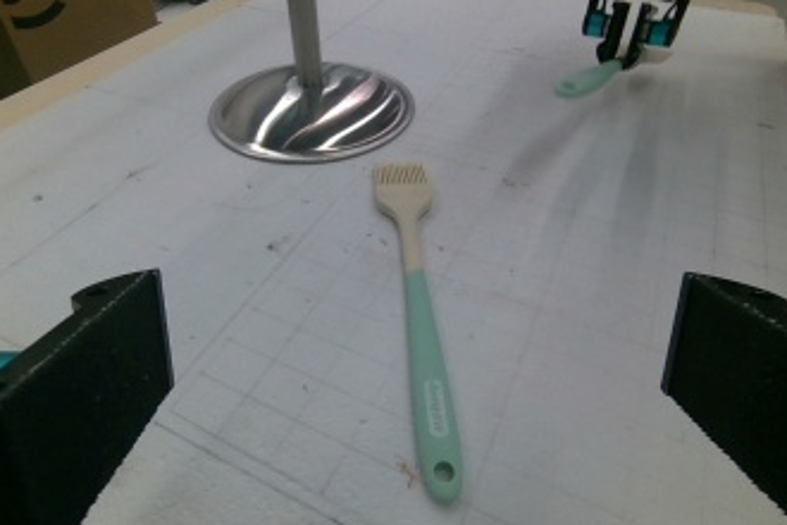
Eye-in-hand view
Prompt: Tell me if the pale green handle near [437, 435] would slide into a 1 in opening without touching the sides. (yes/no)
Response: yes

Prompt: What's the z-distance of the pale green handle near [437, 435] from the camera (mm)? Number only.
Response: 190

